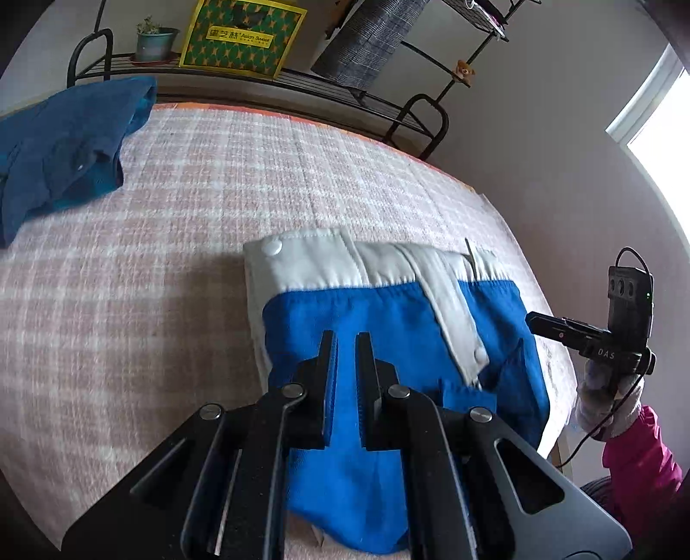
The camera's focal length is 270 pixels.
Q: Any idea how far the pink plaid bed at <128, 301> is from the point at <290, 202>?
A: ~18.2 cm
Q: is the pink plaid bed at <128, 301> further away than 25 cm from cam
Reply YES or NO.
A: NO
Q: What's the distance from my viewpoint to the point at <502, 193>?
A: ~109.7 cm
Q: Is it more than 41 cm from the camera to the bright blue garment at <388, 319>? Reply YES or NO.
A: NO
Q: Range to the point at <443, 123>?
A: ~96.6 cm
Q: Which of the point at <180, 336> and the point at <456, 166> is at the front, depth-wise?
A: the point at <180, 336>
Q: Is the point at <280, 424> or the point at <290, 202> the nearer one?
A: the point at <280, 424>
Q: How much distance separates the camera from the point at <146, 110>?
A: ~22.4 cm
